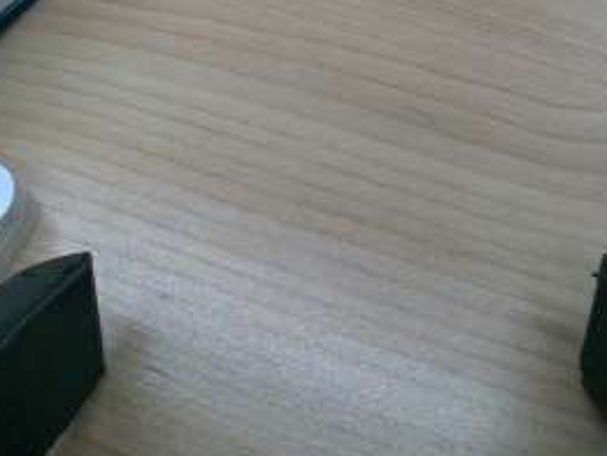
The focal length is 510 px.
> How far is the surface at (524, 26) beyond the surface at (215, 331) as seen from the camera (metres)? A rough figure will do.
0.04 m
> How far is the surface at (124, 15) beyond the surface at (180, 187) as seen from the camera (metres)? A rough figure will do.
0.03 m
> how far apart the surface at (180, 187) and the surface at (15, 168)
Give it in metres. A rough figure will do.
0.04 m
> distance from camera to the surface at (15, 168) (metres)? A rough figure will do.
0.12 m
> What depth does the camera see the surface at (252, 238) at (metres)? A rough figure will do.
0.11 m
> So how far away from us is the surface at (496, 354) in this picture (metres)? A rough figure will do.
0.10 m
